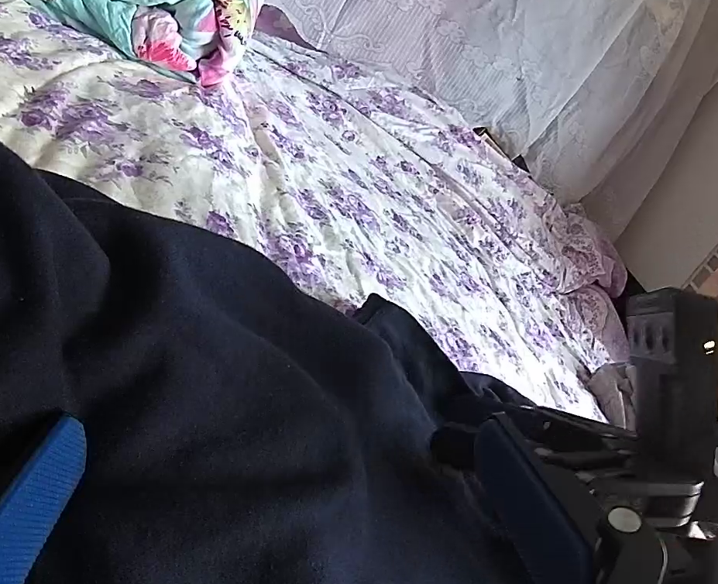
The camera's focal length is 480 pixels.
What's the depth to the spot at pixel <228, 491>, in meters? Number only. 0.110
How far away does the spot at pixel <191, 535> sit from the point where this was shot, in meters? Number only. 0.095
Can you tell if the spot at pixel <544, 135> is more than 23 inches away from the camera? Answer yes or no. Yes
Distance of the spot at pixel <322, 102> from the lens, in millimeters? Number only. 658
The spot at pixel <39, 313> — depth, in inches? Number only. 3.4
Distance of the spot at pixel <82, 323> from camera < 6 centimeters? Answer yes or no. No
